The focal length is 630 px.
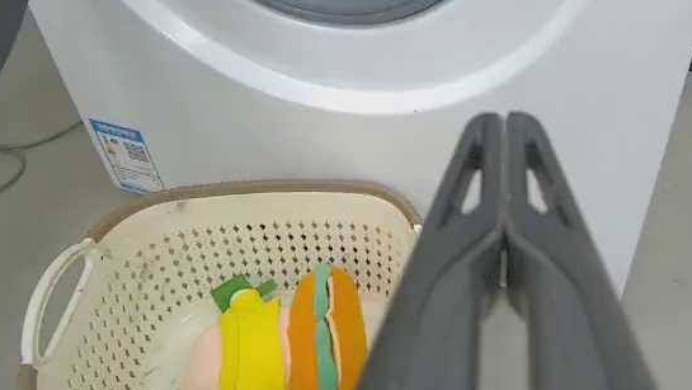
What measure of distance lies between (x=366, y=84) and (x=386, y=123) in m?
0.039

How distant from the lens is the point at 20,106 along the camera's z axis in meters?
1.047

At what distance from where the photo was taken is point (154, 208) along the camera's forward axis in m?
0.635

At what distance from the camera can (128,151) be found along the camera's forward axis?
76.3cm

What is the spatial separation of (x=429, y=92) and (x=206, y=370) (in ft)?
1.010

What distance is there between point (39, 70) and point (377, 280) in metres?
0.741

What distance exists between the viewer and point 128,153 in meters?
0.763

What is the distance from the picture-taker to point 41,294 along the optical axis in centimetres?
54.8

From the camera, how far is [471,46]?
0.477 m

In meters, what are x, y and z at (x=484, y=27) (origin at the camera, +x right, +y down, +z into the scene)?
(0.103, -0.128, 0.459)

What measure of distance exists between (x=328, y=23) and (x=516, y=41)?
165 mm

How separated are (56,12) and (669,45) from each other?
0.559 m

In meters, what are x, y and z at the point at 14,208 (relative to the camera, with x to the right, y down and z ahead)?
(-0.404, 0.011, 0.886)

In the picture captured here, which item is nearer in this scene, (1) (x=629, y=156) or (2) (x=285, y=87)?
(1) (x=629, y=156)

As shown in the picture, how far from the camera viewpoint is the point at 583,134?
0.468 metres

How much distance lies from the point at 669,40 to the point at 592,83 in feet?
0.222

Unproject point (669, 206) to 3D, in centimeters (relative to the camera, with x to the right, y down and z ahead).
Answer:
(40.8, 2.1, 74.1)

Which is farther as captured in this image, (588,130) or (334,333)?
(334,333)

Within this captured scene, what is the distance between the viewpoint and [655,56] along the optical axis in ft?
1.284

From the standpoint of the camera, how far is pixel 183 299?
0.704 m
